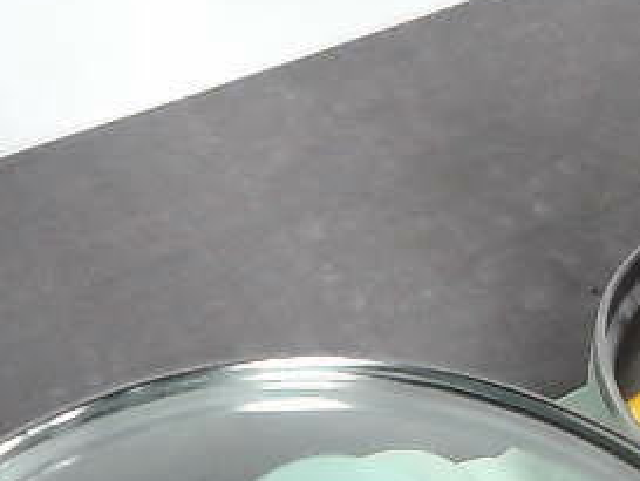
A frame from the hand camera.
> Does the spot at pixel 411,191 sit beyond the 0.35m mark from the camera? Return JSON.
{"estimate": true}
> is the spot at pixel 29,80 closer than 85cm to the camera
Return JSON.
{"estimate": true}
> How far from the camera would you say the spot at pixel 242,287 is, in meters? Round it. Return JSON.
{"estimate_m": 0.56}
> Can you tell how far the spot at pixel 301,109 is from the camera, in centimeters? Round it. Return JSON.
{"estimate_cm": 69}
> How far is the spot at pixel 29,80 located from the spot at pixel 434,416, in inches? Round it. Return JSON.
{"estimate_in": 20}
